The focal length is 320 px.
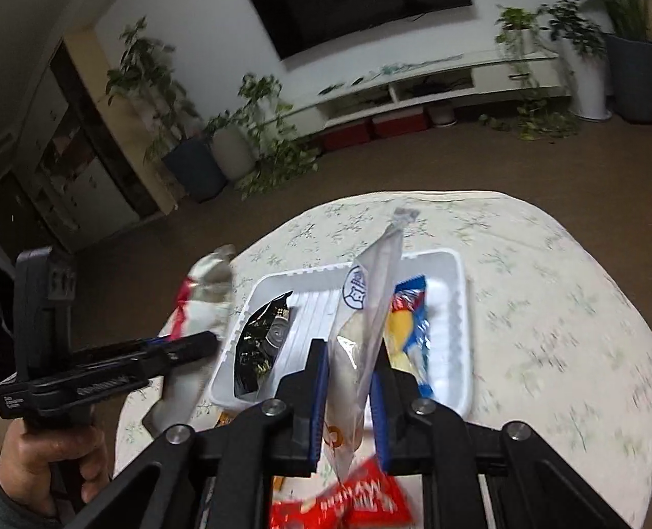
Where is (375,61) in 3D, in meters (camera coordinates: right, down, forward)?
(0.309, -1.346, 1.763)

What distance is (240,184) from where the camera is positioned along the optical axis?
7.545ft

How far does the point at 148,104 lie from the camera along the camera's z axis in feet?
6.746

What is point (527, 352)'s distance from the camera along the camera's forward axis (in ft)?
0.771

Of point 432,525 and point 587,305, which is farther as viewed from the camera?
point 587,305

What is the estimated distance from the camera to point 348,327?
0.123 meters

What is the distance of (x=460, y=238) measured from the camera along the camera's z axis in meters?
0.370

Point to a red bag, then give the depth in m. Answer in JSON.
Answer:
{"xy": [334, 512], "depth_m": 0.168}

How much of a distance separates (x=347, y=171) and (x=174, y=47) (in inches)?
70.91

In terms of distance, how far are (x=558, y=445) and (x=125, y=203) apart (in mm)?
3644

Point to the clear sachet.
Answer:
(370, 317)

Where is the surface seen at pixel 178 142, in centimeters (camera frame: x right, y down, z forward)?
(-123.2, -100.7, 226.7)

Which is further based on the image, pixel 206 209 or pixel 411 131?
pixel 206 209

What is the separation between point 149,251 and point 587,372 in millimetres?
2705

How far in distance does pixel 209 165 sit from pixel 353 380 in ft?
8.230

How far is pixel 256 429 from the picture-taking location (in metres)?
0.070

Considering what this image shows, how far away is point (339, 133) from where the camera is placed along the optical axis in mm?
2010

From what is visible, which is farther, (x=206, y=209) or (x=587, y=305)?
(x=206, y=209)

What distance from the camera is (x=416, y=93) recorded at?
5.580 feet
